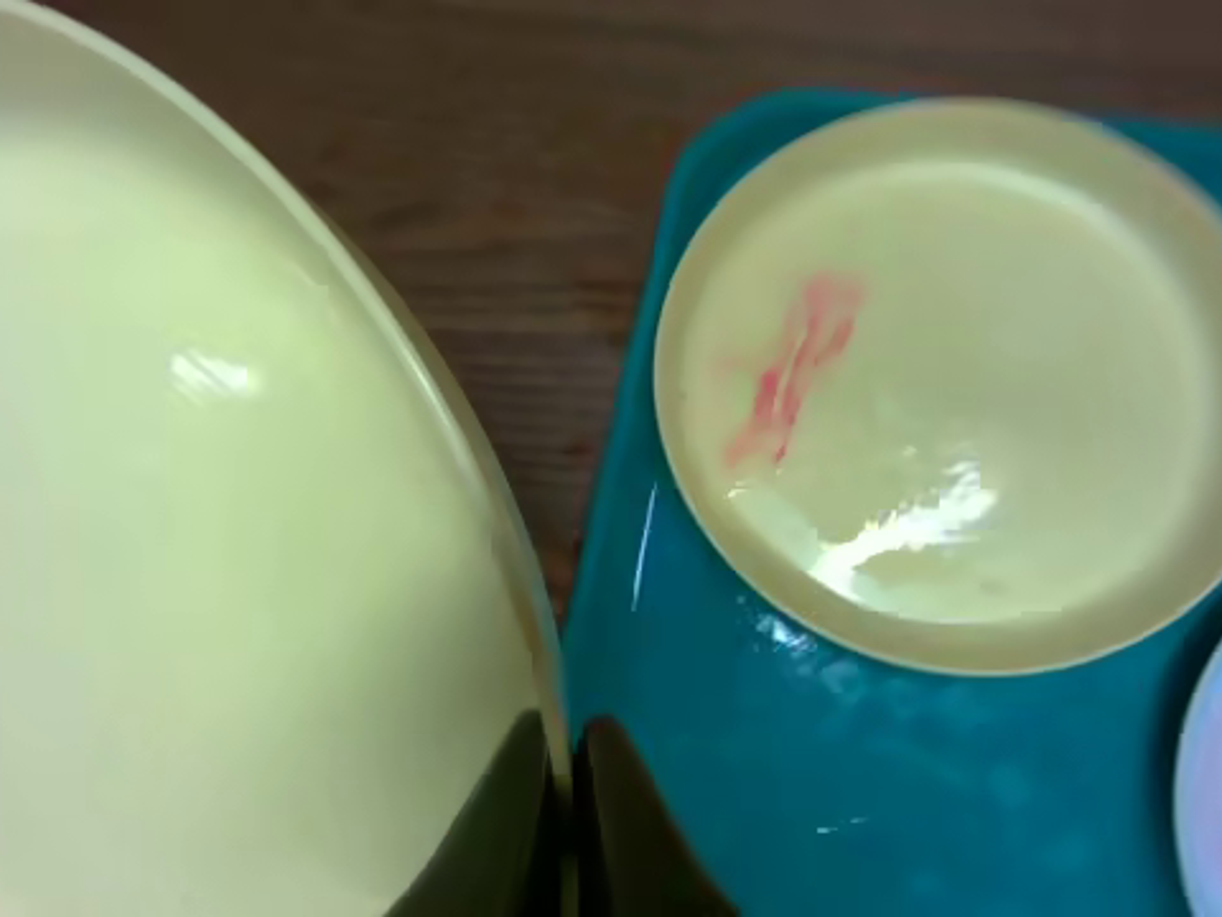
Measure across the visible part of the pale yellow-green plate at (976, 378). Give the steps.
Real span ≈ 19.2 cm
Opposite edges: (975, 100), (975, 671)
Apparent span = 671 - 100 = 571 px
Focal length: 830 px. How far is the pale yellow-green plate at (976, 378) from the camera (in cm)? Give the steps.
Depth = focal length × real span / apparent span = 830 × 19.2 / 571 = 27.9 cm
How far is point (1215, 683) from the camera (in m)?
0.236
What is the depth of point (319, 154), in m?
0.343
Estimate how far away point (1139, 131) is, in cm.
28.2
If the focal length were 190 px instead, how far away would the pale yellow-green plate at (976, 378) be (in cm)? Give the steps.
Depth = focal length × real span / apparent span = 190 × 19.2 / 571 = 6.4 cm
